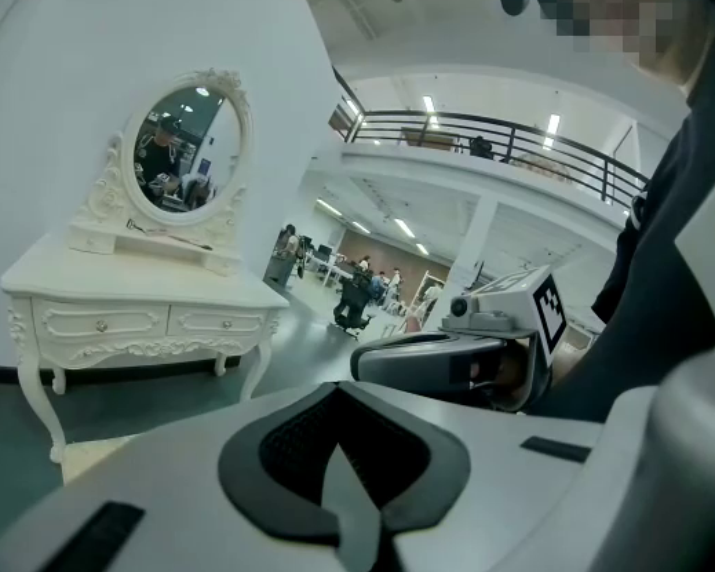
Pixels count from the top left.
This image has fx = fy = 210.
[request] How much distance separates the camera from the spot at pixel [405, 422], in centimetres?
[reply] Somewhere near 7.1cm.
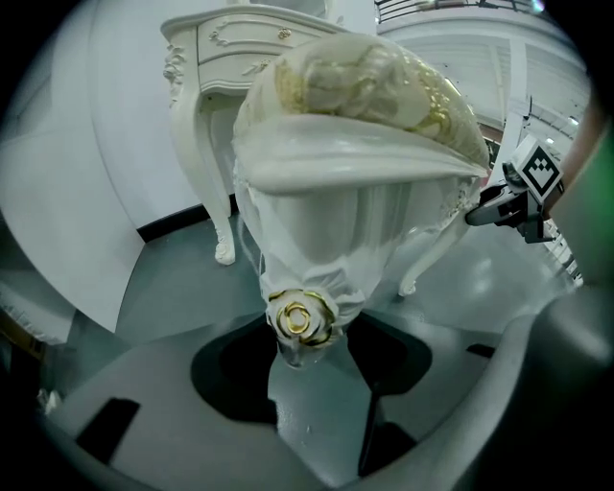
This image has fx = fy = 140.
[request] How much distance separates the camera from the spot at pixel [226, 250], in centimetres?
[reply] Somewhere near 47.8cm.
